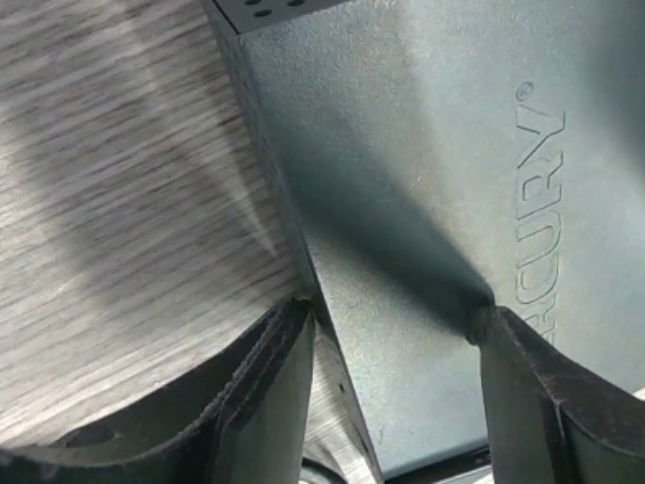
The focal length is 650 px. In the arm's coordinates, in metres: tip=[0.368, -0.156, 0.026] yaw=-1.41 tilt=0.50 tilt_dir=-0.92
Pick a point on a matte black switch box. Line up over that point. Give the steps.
Matte black switch box: at (483, 84)
Spot straight below the gripper: (393, 312)
Error right in the picture ~ 0.013 m
Error up in the picture ~ 0.059 m
Picture right, in the arm's axes = (cos(yaw), sin(yaw)) = (cos(-1.41), sin(-1.41)) = (0.160, -0.987)
Picture up, in the arm's axes = (-sin(yaw), cos(yaw)) = (0.987, 0.160)
Move = error right * picture right + error up * picture up = 0.013 * (0.160, -0.987) + 0.059 * (0.987, 0.160) = (0.060, -0.003) m
New position = tip + move = (0.368, -0.156) + (0.060, -0.003) = (0.428, -0.159) m
Distance to move = sqrt(0.060**2 + (-0.003)**2) = 0.060 m
Lined up before moving (within 0.02 m)? 0.060 >= 0.02, so no
